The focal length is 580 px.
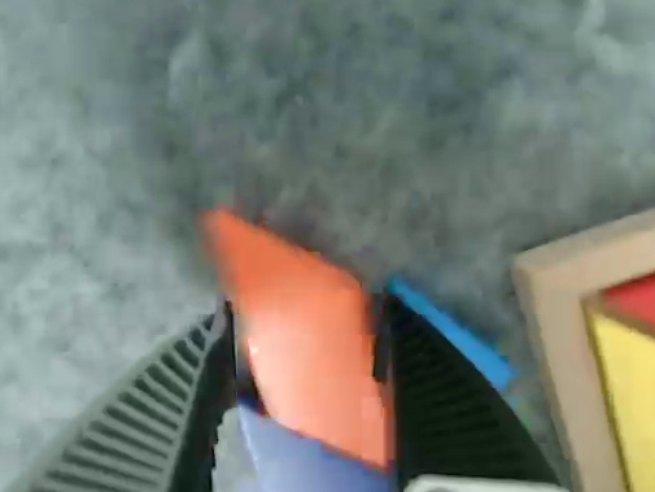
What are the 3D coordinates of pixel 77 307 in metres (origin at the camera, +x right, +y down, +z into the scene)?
(-0.052, 0.013, 0.119)

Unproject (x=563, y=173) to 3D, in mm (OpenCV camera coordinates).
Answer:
(44, -13, 112)

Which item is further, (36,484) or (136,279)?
(136,279)

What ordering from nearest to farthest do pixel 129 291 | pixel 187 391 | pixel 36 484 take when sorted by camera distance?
pixel 36 484
pixel 187 391
pixel 129 291

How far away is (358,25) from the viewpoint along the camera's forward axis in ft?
0.340

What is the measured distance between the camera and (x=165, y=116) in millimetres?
108

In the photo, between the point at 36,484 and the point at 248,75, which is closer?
the point at 36,484

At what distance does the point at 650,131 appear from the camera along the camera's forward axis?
11.1 cm

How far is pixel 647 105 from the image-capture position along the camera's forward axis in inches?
4.30

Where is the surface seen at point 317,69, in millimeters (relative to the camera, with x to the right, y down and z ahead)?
(-2, -32, 106)

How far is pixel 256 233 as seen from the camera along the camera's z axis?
11.1 cm

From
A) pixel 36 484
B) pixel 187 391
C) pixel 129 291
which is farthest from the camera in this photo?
pixel 129 291

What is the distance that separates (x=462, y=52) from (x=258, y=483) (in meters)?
0.103

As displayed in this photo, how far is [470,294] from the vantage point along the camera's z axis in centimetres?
12.1

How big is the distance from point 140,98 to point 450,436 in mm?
79

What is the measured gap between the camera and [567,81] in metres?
0.107

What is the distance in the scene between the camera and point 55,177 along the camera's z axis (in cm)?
11.0

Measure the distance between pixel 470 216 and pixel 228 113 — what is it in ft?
0.162

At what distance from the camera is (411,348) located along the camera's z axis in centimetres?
10.9

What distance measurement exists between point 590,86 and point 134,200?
86 mm

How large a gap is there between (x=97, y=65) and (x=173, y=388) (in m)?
0.059

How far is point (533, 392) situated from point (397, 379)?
46 millimetres

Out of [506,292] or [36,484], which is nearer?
[36,484]
